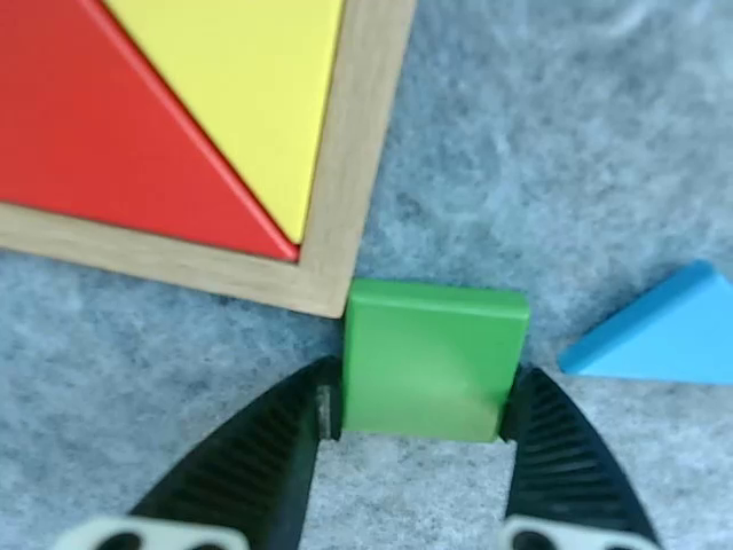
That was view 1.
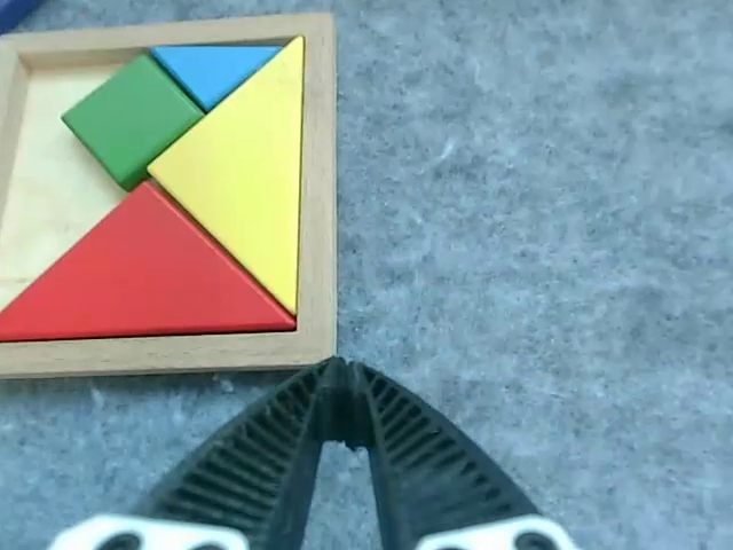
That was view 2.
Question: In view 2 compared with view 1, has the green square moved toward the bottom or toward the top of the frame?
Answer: toward the top

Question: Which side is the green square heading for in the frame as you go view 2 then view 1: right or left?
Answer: right

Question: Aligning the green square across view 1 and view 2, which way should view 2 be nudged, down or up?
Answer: down

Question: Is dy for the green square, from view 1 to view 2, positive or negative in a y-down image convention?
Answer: negative

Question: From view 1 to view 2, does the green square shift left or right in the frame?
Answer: left

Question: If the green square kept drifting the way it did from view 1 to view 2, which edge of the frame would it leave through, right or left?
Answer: left

